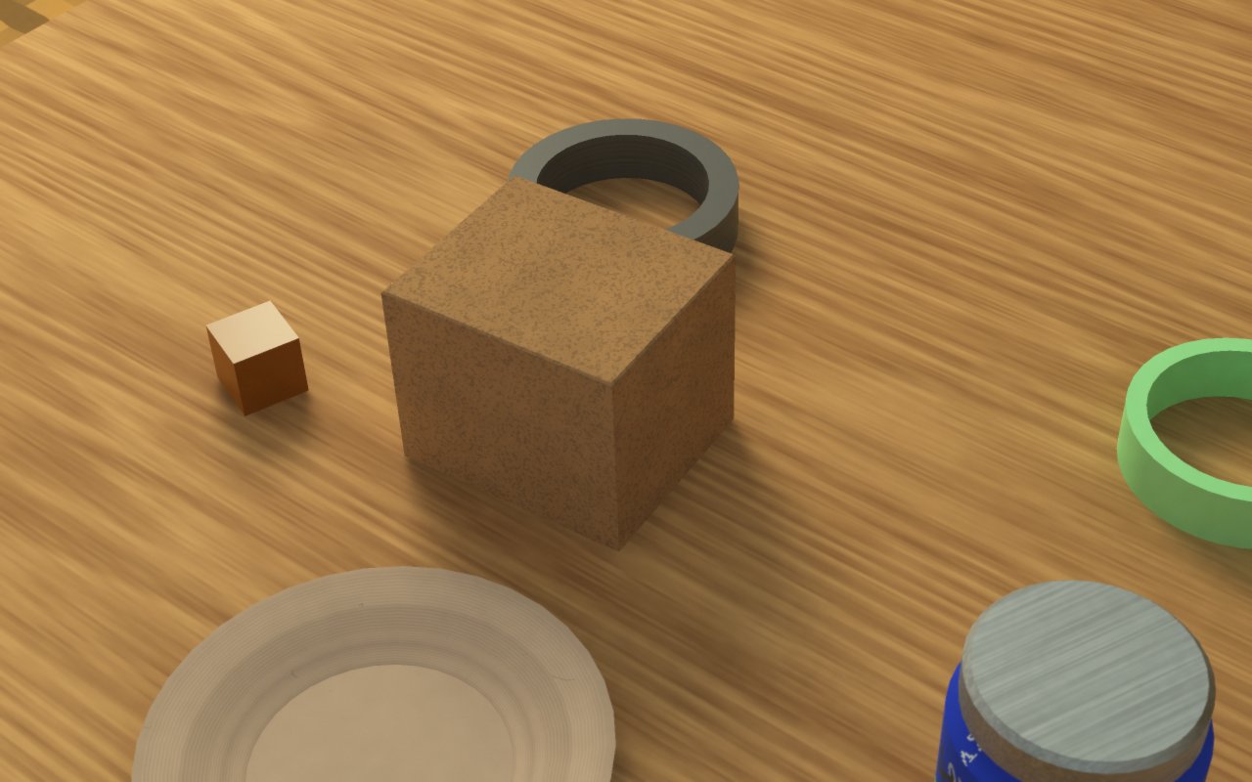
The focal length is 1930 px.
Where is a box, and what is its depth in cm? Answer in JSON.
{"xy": [563, 358], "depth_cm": 66.8}
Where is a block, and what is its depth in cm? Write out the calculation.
Pixel: (257, 358)
Edges: (240, 311), (275, 403)
Apparent span = √((275 − 240)² + (403 − 311)²) = 98 px
True span ≈ 3.9 cm
Distance = focal length × true span / apparent span = 1930 × 3.9 / 98 = 76.8 cm
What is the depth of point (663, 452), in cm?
71.5
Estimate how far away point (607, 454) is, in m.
0.68
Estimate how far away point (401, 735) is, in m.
0.65
